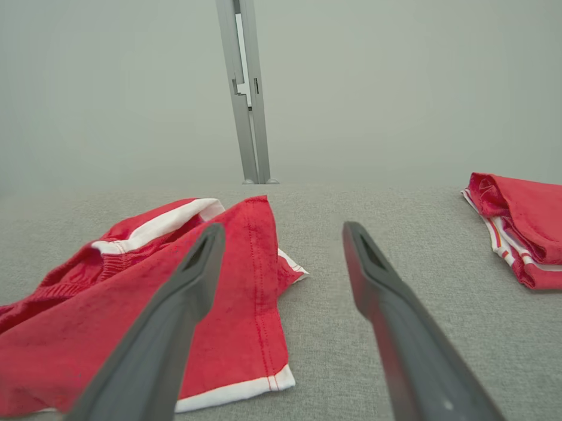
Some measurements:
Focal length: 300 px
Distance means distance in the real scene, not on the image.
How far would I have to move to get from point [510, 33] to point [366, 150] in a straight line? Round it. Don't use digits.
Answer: thirty-six centimetres
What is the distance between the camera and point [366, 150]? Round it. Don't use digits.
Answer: seventy-four centimetres
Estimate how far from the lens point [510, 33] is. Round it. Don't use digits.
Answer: fifty-eight centimetres
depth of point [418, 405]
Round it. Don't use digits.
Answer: six centimetres
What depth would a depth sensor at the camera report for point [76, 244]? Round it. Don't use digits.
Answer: thirty-five centimetres
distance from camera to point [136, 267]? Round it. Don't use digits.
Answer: twenty-one centimetres
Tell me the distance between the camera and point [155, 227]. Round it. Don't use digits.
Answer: twenty-six centimetres
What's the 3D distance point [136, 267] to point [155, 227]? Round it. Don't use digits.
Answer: six centimetres
